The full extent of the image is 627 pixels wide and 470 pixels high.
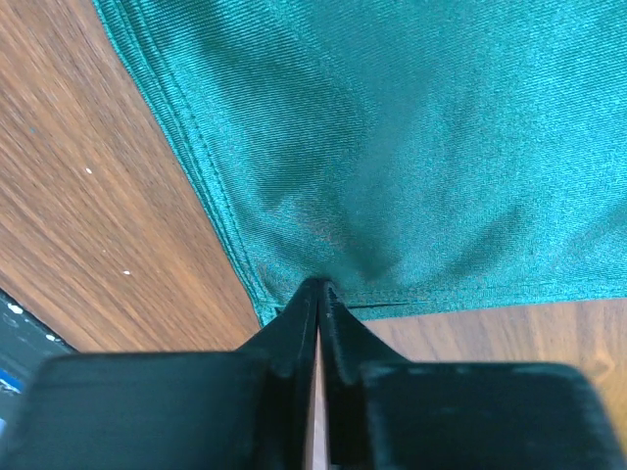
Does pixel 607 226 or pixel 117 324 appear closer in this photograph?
pixel 607 226

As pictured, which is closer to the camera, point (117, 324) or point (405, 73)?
point (405, 73)

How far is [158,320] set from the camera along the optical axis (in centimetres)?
18.0

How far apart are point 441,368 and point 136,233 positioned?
0.451 feet

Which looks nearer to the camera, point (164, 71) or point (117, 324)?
point (164, 71)

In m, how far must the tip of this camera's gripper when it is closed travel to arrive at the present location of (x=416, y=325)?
0.047

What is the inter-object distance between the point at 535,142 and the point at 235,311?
5.14 inches

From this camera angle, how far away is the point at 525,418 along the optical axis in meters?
0.030

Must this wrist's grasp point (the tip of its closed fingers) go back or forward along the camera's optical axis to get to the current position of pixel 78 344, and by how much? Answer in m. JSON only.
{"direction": "forward", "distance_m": 0.054}

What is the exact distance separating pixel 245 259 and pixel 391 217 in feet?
0.187

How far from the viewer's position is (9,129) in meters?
0.120

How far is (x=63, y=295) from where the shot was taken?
0.575ft

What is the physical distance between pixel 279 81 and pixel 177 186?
5.0 cm

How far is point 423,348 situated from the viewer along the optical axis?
173mm

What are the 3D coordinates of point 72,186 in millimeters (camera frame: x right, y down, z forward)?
(-87, -19, 132)

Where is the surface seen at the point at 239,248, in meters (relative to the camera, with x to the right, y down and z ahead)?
(-0.030, 0.003, 0.144)

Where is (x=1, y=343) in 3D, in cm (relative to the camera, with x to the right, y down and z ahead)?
(-17.3, 5.5, 20.6)

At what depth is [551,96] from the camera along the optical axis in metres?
0.103

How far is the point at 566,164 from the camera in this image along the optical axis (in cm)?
11.5

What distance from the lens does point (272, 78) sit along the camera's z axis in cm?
10.3

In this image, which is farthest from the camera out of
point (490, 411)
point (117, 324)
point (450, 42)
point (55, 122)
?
point (117, 324)

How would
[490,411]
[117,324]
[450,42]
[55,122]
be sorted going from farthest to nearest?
[117,324] → [55,122] → [450,42] → [490,411]

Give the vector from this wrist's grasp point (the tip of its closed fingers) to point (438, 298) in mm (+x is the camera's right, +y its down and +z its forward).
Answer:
(48, 5, 5)

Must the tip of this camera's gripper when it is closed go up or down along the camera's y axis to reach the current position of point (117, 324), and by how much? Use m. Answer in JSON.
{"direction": "down", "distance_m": 0.023}

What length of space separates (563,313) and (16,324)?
253 millimetres

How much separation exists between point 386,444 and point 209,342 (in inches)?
6.82

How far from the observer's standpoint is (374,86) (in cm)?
10.4
